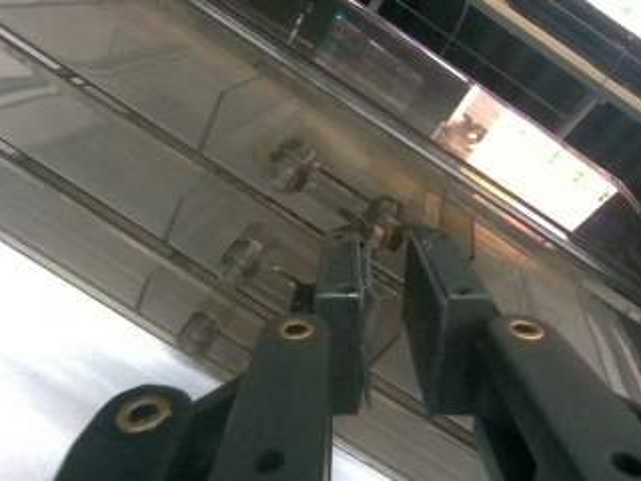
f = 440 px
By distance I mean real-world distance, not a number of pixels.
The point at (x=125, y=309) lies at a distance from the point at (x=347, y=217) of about 94 mm.
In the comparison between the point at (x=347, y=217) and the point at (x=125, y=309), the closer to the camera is the point at (x=347, y=217).
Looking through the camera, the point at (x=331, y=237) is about 93 mm away.
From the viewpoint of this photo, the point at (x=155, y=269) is 135 mm away.
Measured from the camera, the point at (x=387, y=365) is 116 mm away.
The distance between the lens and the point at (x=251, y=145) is 92 mm.
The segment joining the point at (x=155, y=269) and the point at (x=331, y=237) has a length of 68 mm.
